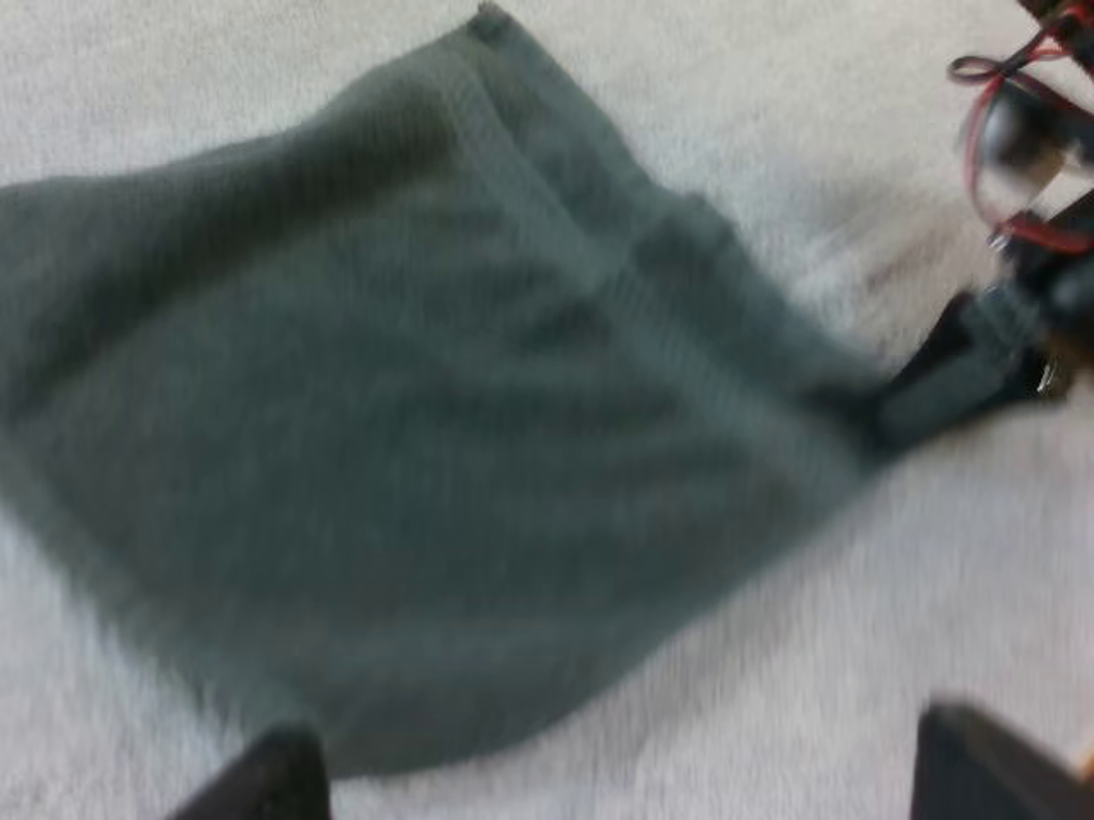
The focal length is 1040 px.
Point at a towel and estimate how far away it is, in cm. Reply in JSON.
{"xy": [395, 427], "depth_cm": 36.0}
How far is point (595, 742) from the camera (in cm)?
34.1
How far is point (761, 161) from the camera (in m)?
0.463
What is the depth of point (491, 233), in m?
0.402
